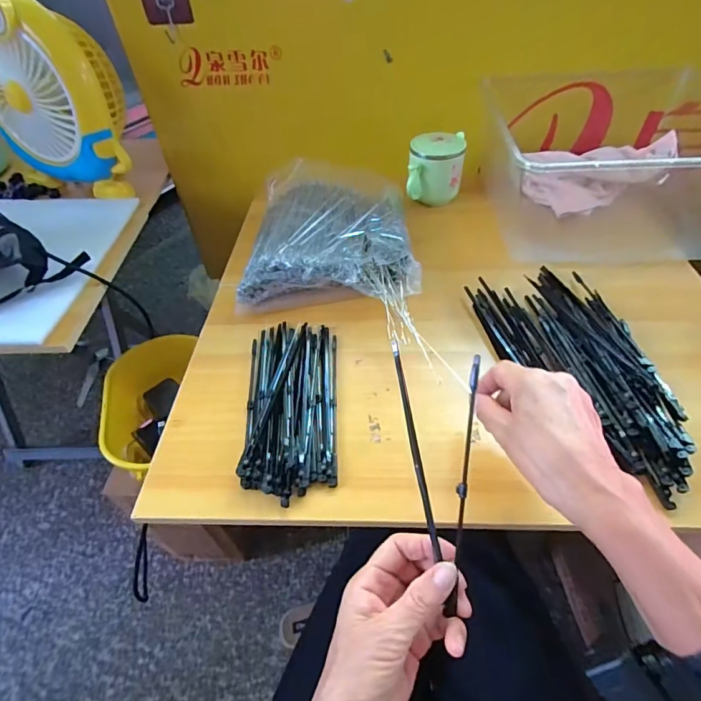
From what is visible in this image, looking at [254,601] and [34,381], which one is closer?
[254,601]

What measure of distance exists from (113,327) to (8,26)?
475 millimetres

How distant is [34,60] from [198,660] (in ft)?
3.119

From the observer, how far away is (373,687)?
0.251 metres

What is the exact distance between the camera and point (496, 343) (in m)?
0.450

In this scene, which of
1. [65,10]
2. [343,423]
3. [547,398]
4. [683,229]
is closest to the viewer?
[547,398]

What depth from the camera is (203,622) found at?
0.758 meters

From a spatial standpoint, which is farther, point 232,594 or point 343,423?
point 232,594

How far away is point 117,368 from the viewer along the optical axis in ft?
2.170

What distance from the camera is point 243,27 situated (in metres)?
0.621

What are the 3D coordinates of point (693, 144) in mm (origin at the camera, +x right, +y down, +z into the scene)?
(536, -322, 667)

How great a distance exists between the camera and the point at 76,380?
45.44 inches

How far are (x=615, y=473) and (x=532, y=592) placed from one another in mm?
272

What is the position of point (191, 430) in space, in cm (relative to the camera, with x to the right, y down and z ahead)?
(-15.1, 7.6, 40.5)

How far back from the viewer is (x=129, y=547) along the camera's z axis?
84.7 centimetres

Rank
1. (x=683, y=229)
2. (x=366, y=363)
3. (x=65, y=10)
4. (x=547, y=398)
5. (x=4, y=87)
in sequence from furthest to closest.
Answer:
1. (x=65, y=10)
2. (x=4, y=87)
3. (x=683, y=229)
4. (x=366, y=363)
5. (x=547, y=398)

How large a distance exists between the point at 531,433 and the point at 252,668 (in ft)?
2.302

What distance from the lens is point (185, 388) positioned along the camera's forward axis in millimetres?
441

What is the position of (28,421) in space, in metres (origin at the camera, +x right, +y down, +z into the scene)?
(-0.797, 0.177, 1.055)

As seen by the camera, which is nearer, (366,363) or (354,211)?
(366,363)

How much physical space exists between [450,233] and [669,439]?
367 mm

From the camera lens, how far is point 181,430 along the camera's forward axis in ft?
1.330

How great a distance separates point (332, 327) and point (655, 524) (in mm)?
337
